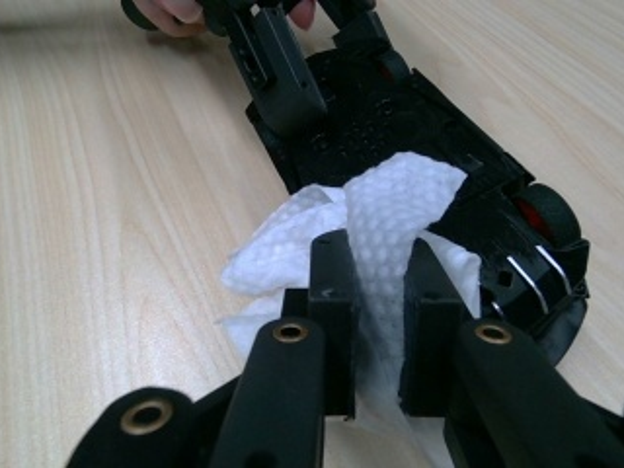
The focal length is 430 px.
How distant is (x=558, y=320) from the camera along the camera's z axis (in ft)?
0.34

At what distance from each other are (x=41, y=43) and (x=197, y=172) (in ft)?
0.52

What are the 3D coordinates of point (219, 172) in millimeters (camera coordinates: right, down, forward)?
(-41, -27, 190)

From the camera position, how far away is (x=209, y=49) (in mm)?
248

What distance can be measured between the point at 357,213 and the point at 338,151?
0.07 m

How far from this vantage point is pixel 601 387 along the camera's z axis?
12.9 cm

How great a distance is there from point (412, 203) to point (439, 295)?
0.068ft

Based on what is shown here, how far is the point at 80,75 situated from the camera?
9.35 inches

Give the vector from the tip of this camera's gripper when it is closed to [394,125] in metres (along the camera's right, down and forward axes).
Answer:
(0.018, -0.045, 0.038)

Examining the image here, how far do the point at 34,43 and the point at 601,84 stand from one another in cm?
32.5

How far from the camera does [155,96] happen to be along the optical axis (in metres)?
0.22

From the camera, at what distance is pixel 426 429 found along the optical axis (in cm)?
7.9

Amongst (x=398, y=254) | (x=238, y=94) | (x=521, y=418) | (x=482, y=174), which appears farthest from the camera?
(x=238, y=94)

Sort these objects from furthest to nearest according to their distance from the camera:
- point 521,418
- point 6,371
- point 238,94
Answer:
point 238,94 > point 6,371 > point 521,418

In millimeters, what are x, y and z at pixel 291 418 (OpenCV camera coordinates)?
(-2, 22, 51)

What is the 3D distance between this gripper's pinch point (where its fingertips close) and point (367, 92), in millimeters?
80

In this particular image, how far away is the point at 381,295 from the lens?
0.257 ft

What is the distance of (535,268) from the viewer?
0.325 feet

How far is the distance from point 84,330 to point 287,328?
0.11 meters

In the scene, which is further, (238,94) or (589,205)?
(238,94)

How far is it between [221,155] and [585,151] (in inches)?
6.56

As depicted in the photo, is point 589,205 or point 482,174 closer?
point 482,174

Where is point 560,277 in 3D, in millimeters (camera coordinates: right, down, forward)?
(63, 11, 106)

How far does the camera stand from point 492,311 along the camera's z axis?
0.313 feet

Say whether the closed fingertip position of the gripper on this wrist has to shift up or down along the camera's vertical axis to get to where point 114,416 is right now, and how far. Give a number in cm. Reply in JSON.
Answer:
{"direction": "down", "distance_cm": 1.7}

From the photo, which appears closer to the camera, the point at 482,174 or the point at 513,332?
the point at 513,332

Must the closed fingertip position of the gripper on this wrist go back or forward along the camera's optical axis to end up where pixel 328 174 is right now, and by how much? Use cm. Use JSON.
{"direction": "forward", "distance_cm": 3.7}
